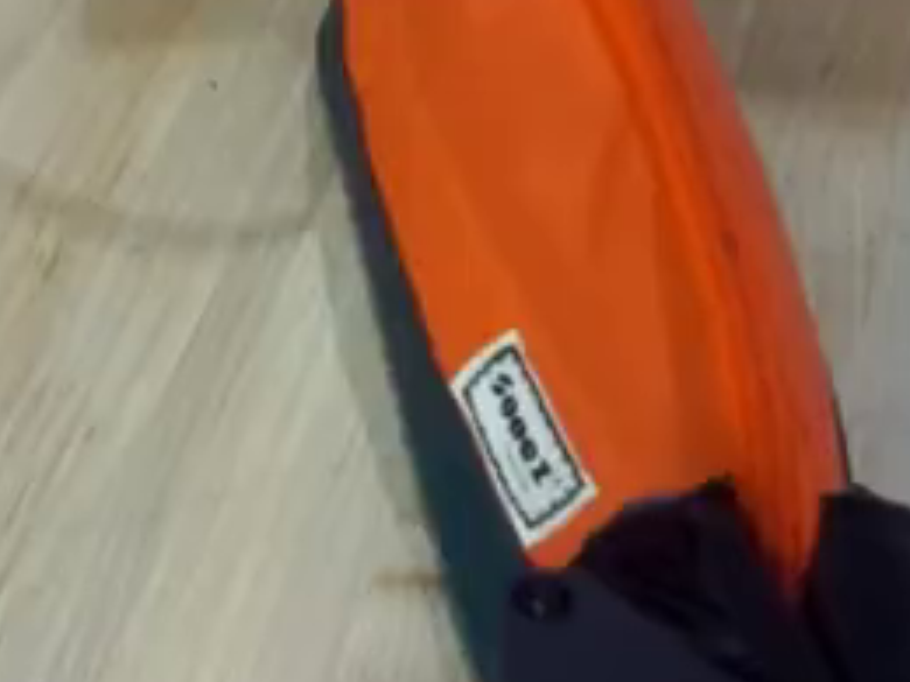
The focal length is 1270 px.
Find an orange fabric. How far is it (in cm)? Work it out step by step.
Position in the image: (572, 180)
Endpoints: (401, 254), (746, 139)
Apparent span = sqrt((746 - 401)^2 + (254 - 139)^2) = 364 px
Actual span ≈ 6.7 cm
Depth = focal length * actual span / apparent span = 1270 * 6.7 / 364 = 23.4 cm
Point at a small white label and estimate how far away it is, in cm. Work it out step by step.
Position in the image: (533, 463)
Endpoints: (481, 359), (562, 522)
Apparent span = sqrt((562 - 481)^2 + (522 - 359)^2) = 182 px
Actual span ≈ 3.3 cm
Depth = focal length * actual span / apparent span = 1270 * 3.3 / 182 = 23.0 cm
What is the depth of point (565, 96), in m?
0.215
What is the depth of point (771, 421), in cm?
19.5
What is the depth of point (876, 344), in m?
0.303
